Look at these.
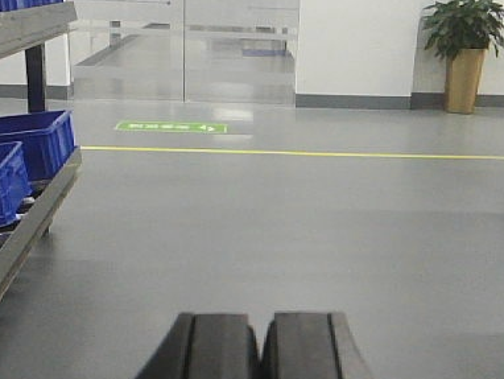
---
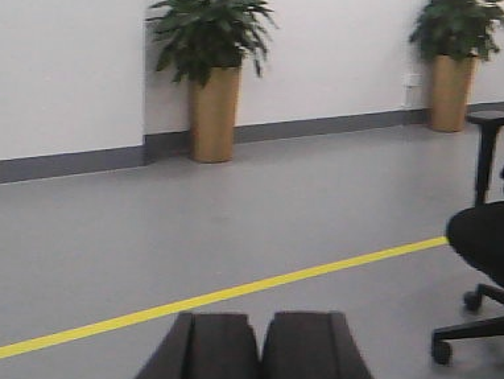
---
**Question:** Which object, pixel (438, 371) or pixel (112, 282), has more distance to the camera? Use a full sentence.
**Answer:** Measured from the camera, the farther of pixel (438, 371) and pixel (112, 282) is pixel (112, 282).

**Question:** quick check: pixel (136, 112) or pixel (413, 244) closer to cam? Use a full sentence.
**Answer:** Out of pixel (136, 112) and pixel (413, 244), closest to the camera is pixel (413, 244).

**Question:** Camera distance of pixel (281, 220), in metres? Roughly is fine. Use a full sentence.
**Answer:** The depth of pixel (281, 220) is 2.8 m.

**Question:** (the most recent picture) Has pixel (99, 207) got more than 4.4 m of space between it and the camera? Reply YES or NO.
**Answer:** NO

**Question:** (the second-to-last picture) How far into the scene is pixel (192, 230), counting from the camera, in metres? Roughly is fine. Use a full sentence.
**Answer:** Pixel (192, 230) has a depth from the camera of 2.7 m.

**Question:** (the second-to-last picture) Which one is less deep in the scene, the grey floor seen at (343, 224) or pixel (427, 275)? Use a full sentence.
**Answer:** For the grey floor seen at (343, 224) versus pixel (427, 275), closer to the camera is pixel (427, 275).

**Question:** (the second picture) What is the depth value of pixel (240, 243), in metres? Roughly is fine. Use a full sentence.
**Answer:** From the lens, pixel (240, 243) is about 2.5 m away.

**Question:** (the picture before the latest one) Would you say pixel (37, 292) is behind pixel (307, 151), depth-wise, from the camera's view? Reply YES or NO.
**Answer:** NO

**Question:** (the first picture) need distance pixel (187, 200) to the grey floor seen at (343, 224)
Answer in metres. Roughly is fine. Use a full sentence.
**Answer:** Between pixel (187, 200) and the grey floor seen at (343, 224), the distance is 0.7 m.

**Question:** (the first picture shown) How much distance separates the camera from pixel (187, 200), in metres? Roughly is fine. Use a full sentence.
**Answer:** Pixel (187, 200) lies at roughly 3.0 m from the camera.

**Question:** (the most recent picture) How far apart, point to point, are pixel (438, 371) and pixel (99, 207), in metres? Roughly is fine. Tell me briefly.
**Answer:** Straight-line distance, pixel (438, 371) to pixel (99, 207): 1.6 m.

